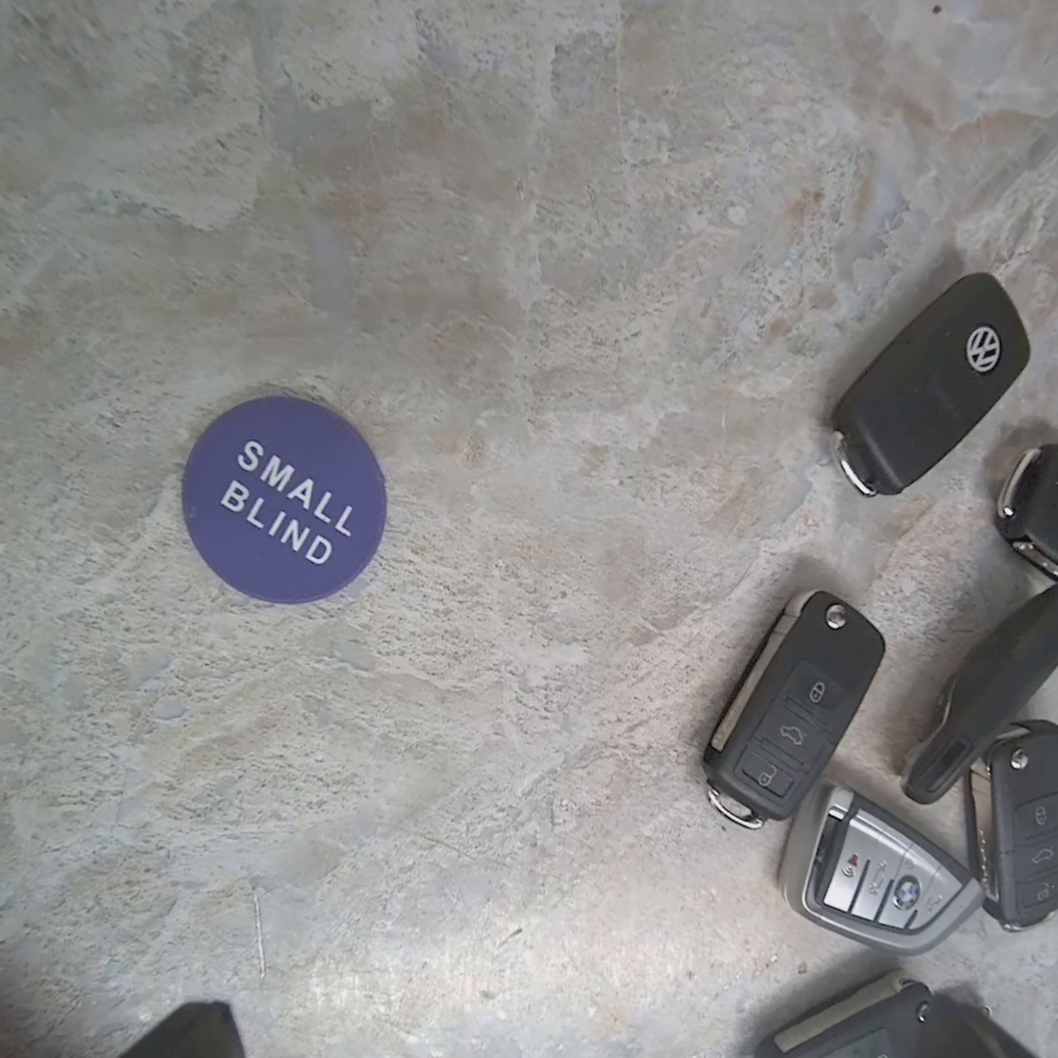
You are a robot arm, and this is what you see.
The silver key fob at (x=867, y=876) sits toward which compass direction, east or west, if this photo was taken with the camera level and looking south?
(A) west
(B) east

A

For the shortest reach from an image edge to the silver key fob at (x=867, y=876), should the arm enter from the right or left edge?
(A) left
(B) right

B

